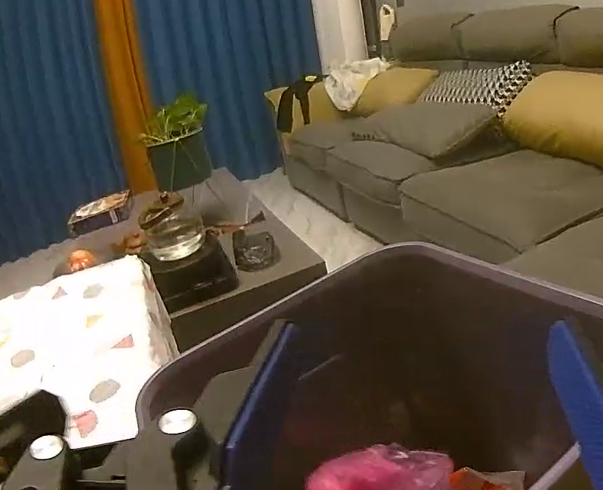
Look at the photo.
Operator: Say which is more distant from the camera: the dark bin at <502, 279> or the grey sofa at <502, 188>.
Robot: The grey sofa.
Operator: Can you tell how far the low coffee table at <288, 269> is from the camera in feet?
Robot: 3.5 ft.
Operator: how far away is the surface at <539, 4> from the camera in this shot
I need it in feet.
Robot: 5.8 ft.
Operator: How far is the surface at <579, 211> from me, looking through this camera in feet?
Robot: 3.4 ft.
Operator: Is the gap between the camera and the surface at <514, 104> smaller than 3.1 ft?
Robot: No.
